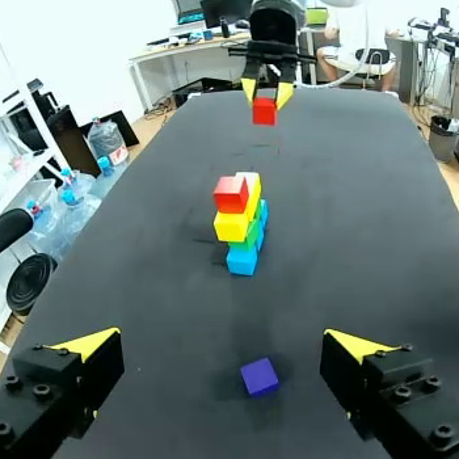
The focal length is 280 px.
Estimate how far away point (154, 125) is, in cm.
263.6
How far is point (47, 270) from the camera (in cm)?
102.3
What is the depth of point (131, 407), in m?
0.26
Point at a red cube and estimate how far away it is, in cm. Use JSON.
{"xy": [231, 188], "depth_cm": 29.6}
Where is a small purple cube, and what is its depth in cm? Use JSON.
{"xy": [257, 374], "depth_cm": 24.1}
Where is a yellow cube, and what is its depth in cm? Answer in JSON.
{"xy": [231, 226], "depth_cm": 30.3}
